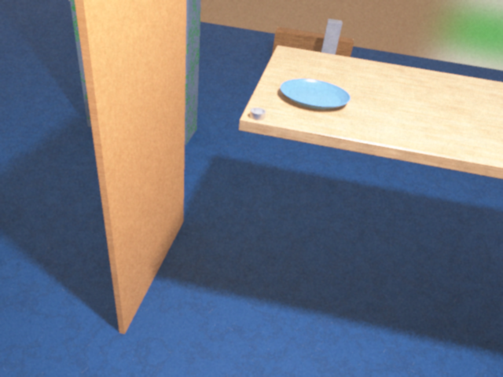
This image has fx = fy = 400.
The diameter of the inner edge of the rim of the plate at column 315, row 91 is 0.181 metres.
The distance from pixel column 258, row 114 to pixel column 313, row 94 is 0.244 metres.
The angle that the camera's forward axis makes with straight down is 55°.
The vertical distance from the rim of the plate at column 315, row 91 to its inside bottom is 0.015 metres.
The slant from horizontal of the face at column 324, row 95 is 0°.
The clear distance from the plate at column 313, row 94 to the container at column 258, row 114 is 0.103 metres.
